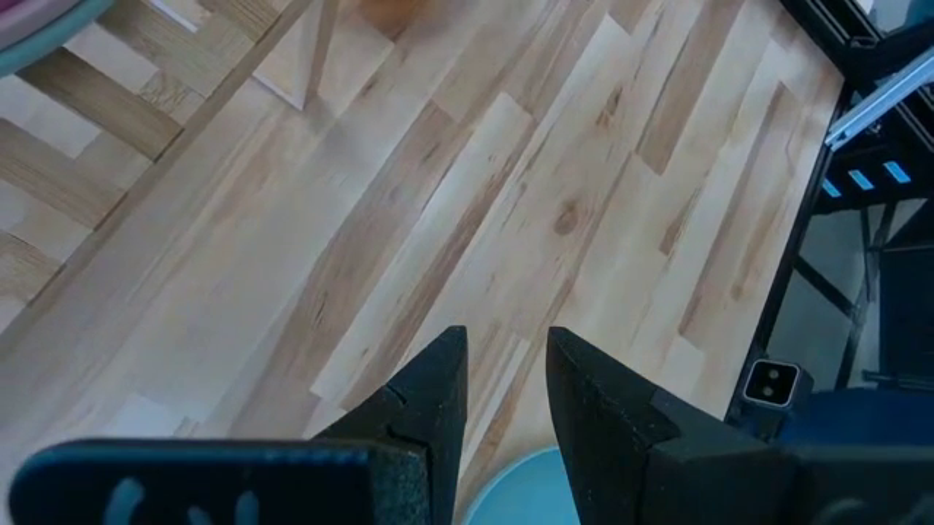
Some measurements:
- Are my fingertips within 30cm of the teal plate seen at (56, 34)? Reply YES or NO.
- YES
